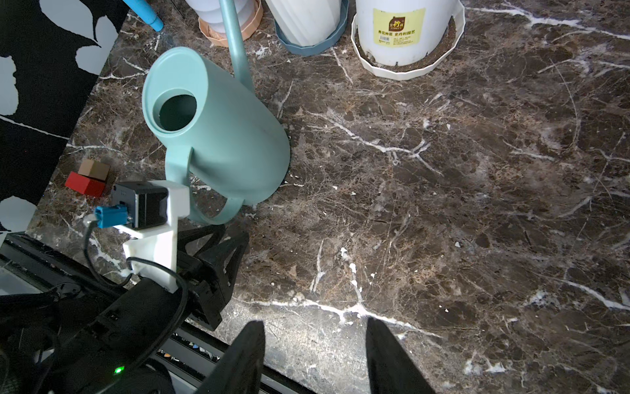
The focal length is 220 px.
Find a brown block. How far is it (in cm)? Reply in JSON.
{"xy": [93, 168], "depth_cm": 42.0}
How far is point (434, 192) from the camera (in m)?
0.308
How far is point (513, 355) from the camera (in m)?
0.254
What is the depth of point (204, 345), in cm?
33.5
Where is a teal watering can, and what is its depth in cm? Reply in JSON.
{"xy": [221, 136], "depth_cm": 23.3}
